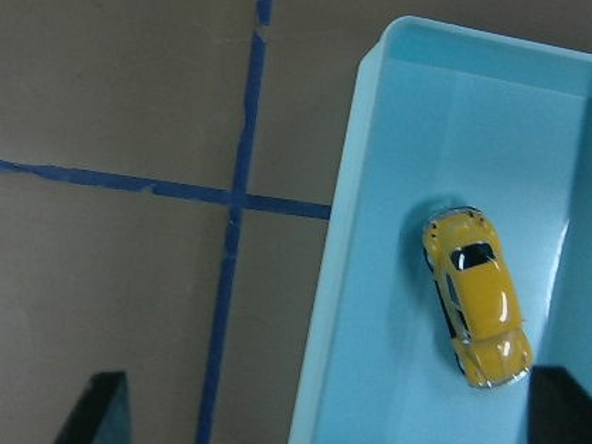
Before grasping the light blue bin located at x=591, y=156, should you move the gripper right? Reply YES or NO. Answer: YES
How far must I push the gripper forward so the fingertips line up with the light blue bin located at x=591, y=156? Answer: I'd say 11.8 in.
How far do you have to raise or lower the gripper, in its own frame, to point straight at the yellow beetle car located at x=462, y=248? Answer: The gripper should go 1.2 in down.
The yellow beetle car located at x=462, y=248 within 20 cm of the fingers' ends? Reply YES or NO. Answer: NO
